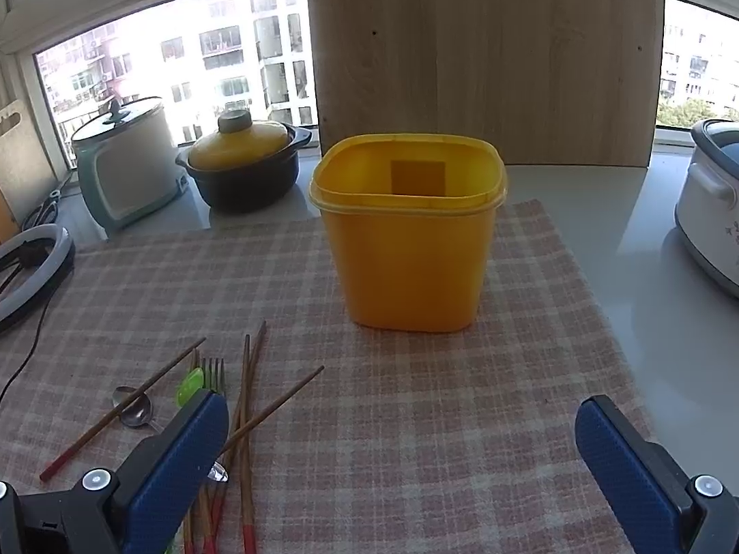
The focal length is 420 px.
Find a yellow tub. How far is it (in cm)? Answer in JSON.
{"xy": [408, 246], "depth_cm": 29.9}
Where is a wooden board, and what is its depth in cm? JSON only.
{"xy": [483, 35], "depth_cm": 51.5}
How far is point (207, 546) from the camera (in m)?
0.219
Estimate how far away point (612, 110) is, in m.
0.575
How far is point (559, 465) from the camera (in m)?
0.262
